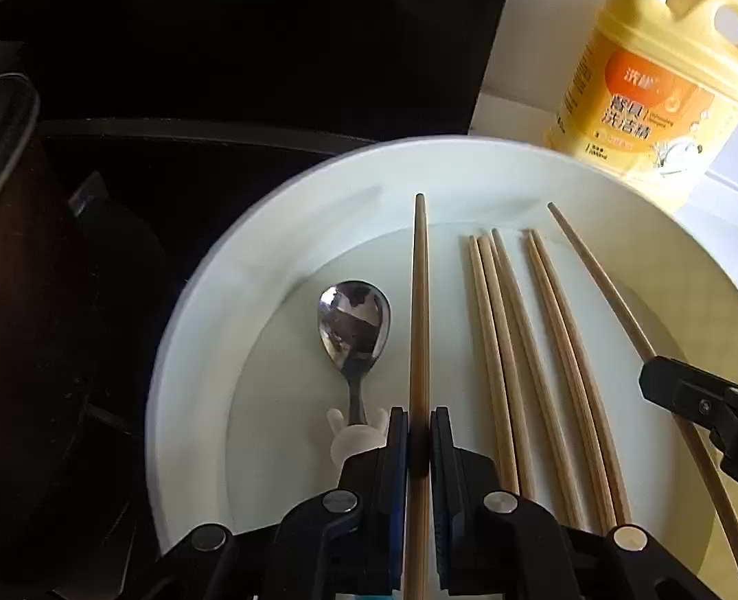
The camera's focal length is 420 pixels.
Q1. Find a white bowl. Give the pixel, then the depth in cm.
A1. (198,336), 14.5 cm

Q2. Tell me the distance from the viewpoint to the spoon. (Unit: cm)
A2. 18.6

